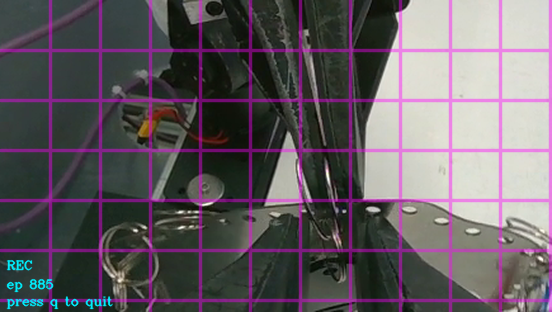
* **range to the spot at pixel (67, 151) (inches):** 19.4
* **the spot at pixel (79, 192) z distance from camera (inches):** 18.4
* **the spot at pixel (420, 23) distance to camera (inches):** 21.9
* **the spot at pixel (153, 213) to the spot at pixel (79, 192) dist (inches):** 2.7
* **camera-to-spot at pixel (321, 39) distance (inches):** 5.2
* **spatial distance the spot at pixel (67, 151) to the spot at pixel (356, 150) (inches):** 16.1
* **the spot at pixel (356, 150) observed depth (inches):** 5.2
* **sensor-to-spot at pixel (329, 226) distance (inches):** 5.4
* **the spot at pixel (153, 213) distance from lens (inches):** 17.6
